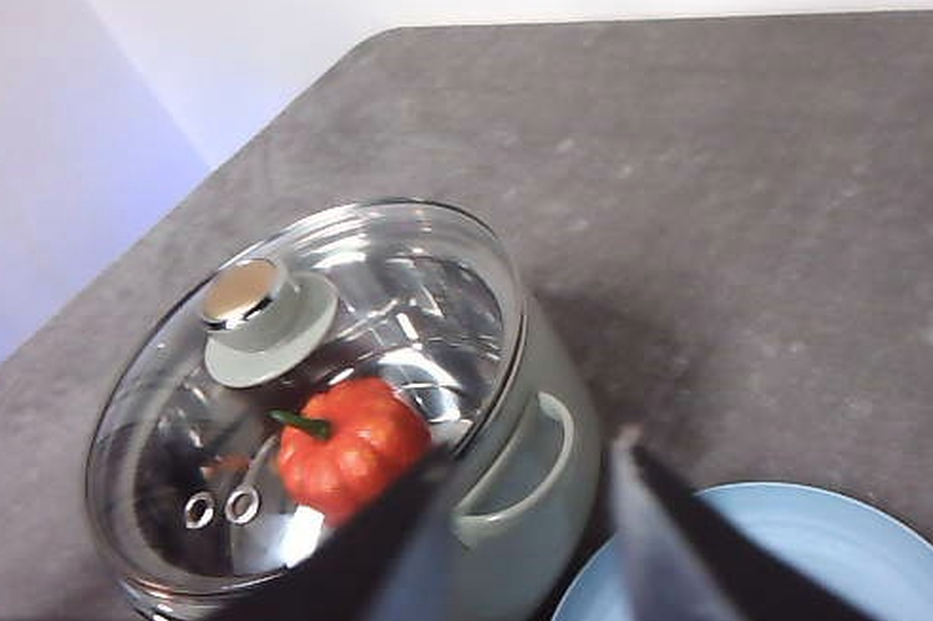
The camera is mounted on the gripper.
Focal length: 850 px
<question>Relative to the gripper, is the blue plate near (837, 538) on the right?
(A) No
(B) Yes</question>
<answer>(B)</answer>
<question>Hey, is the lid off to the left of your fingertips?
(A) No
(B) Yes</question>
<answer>(B)</answer>
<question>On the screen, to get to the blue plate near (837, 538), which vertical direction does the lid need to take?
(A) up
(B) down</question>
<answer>(B)</answer>
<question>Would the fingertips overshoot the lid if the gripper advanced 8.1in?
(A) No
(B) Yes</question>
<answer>(A)</answer>
